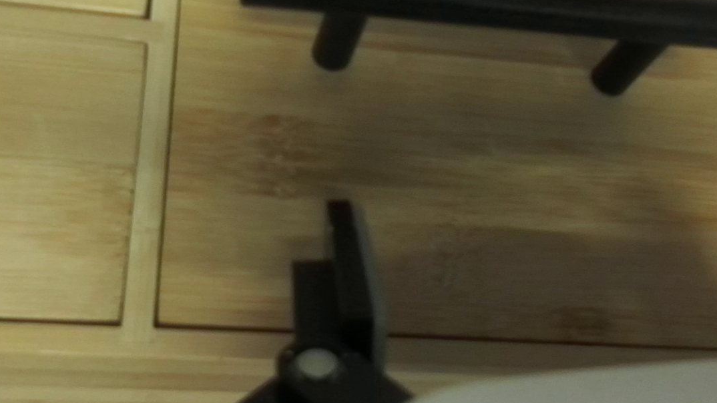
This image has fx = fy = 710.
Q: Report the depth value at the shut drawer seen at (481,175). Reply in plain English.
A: The shut drawer seen at (481,175) sits about 7.0in away.
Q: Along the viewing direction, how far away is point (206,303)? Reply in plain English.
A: Somewhere near 5.9in.
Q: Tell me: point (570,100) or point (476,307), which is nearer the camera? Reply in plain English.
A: The closer one is point (476,307).
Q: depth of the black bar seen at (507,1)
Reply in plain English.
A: It's roughly 6.4in from the lens.
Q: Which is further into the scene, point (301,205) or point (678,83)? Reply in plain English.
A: The farther one is point (678,83).
